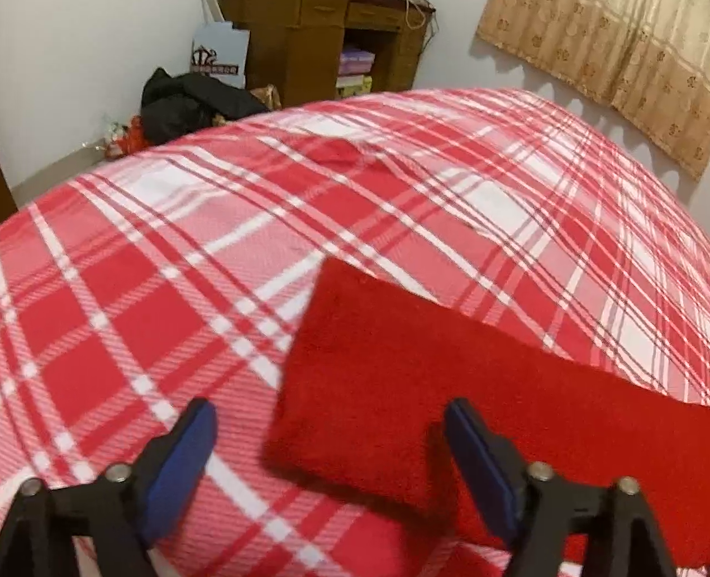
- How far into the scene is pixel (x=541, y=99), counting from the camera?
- The camera is 84.0cm from pixel (x=541, y=99).
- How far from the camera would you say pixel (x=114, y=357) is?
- It's 11.0cm away.
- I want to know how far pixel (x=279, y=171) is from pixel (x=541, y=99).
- Approximately 103.8cm.
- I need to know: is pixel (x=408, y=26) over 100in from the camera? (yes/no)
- No
